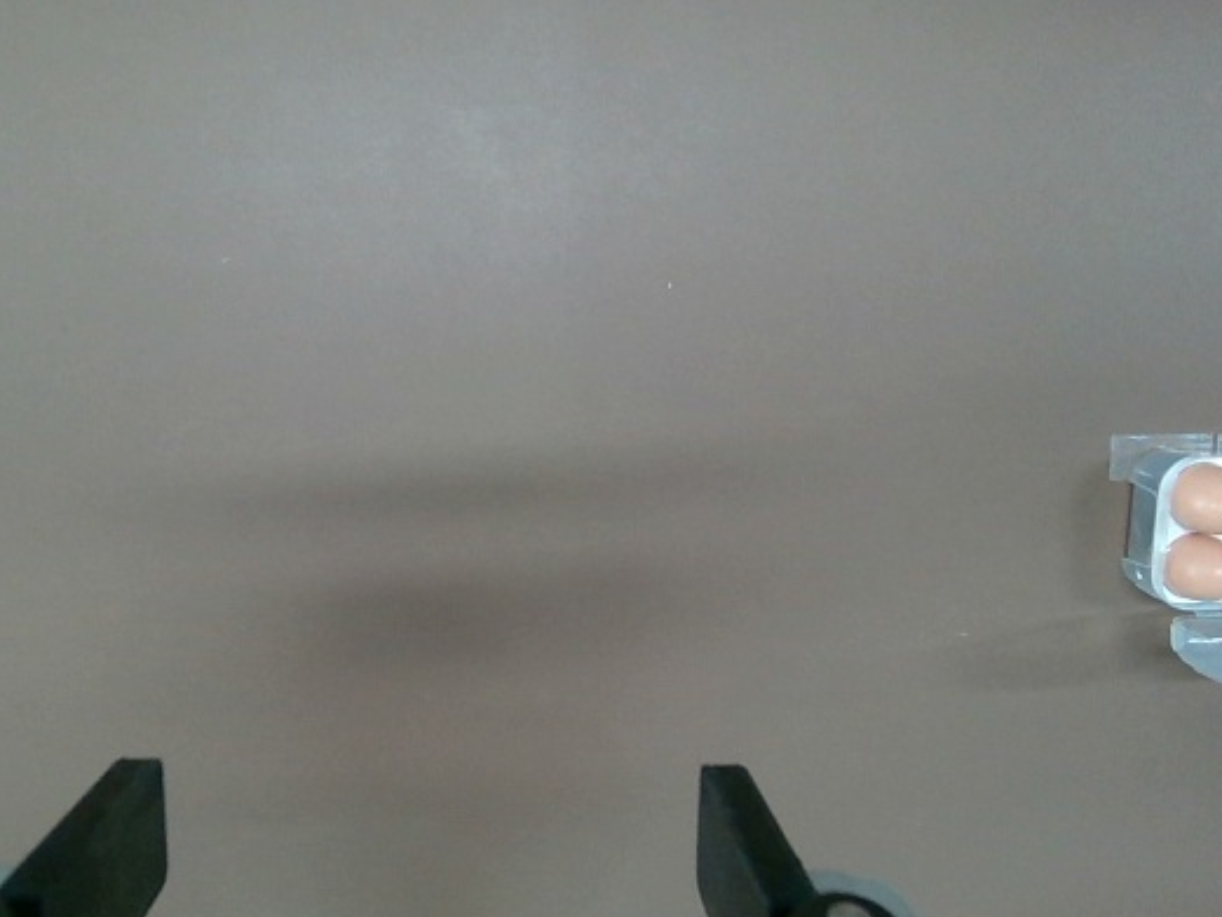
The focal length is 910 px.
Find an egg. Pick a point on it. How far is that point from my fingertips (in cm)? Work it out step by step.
Where the fingertips would meet: at (435, 783), depth ≈ 16.4 cm
Egg: at (1202, 505), depth ≈ 55.2 cm
Ahead = object depth − fingertip depth = 55.2 − 16.4 = 38.8 cm
Right of the fingertips ≈ 44.5 cm
Down from the fingertips ≈ -2.2 cm
Straight-line distance = √(ahead² + right² + down²) = √(38.8² + 44.5² + (-2.2)²) = 59.1 cm
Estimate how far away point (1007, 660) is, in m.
0.609
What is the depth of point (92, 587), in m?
0.591
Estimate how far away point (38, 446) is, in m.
0.575
